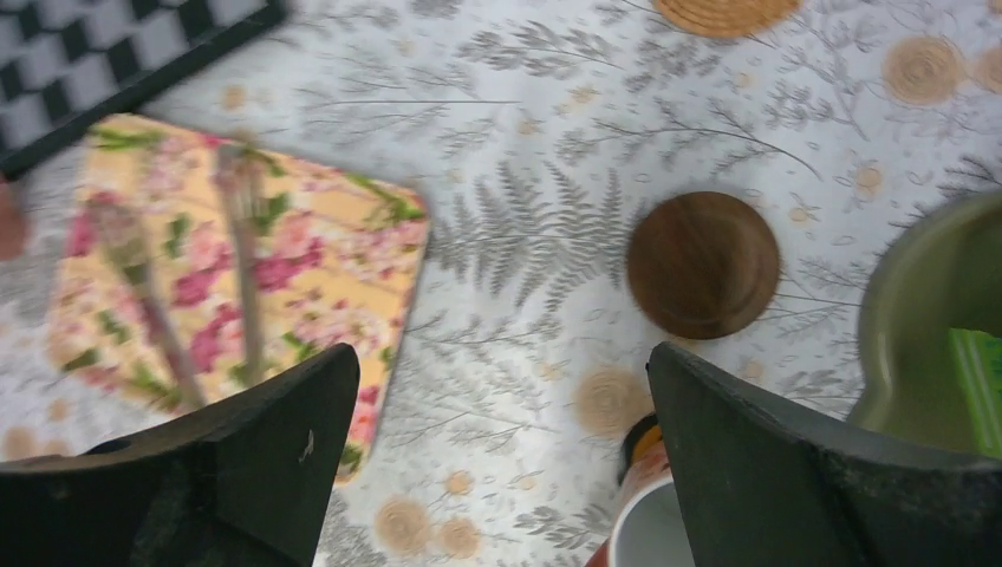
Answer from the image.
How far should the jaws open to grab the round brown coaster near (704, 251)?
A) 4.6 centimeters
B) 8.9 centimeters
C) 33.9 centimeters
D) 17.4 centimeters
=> B) 8.9 centimeters
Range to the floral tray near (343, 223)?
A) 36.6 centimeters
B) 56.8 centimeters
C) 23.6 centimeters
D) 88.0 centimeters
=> A) 36.6 centimeters
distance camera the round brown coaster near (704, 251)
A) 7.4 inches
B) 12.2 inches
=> B) 12.2 inches
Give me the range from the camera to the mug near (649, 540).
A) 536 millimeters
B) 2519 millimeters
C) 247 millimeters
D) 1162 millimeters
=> C) 247 millimeters
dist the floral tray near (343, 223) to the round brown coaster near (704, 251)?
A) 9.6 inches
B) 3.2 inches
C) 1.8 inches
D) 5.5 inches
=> A) 9.6 inches
